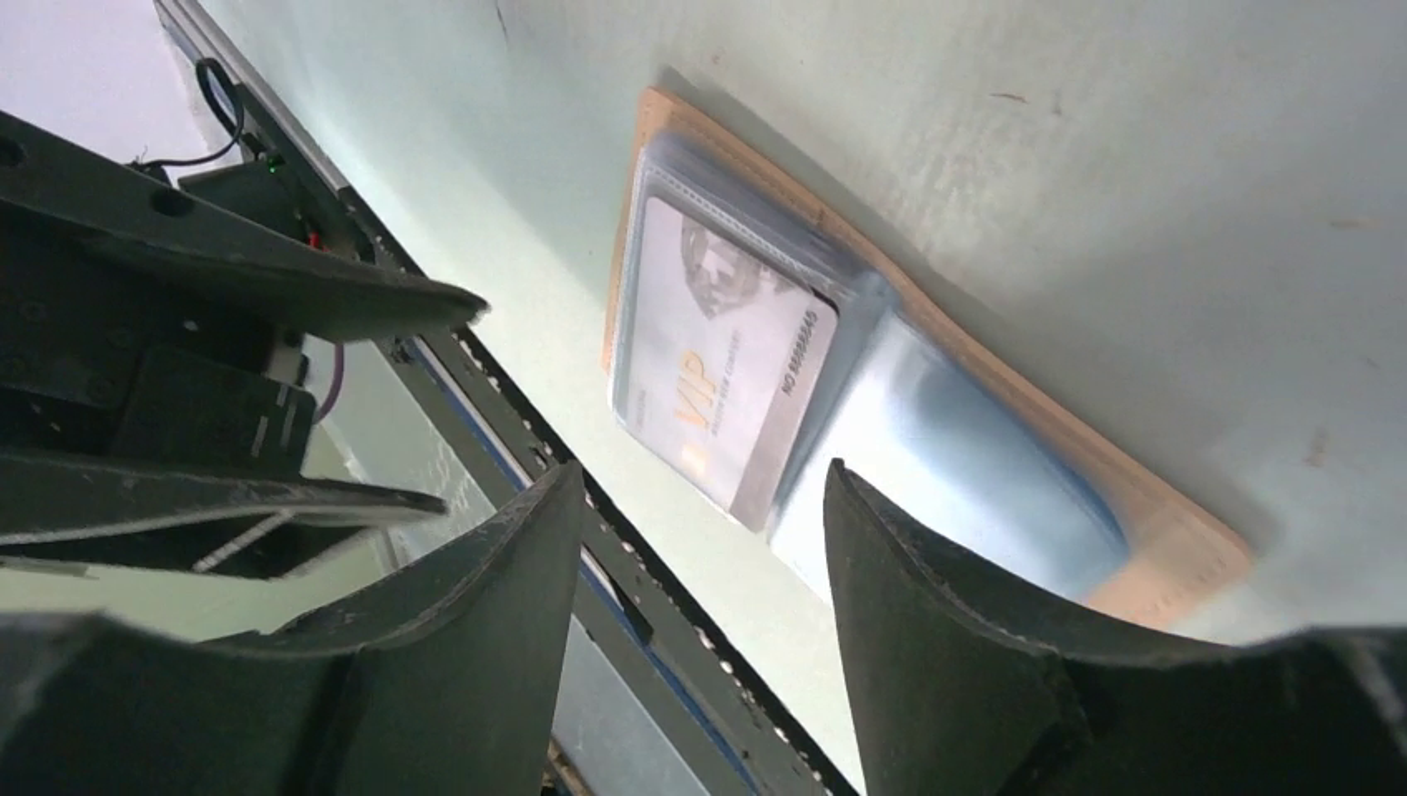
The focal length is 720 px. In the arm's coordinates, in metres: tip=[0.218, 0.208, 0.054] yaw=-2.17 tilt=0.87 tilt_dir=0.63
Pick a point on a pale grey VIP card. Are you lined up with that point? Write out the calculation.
Pale grey VIP card: at (730, 330)
Going straight down, the gripper lands at: (799, 420)
Gap right in the image: about -0.020 m
Gap up in the image: about 0.017 m
Image right, in the arm's axes = (cos(yaw), sin(yaw)) = (cos(-2.17), sin(-2.17)) = (-0.564, -0.826)
Image up, in the arm's axes = (-sin(yaw), cos(yaw)) = (0.826, -0.564)
Move = gap right * image right + gap up * image up = -0.020 * (-0.564, -0.826) + 0.017 * (0.826, -0.564) = (0.025, 0.007) m
Goal = tip + move = (0.218, 0.208) + (0.025, 0.007) = (0.243, 0.215) m
Distance to move = sqrt(0.025^2 + 0.007^2) = 0.026 m
Lined up (within 0.02 m)? 0.026 >= 0.02, so no
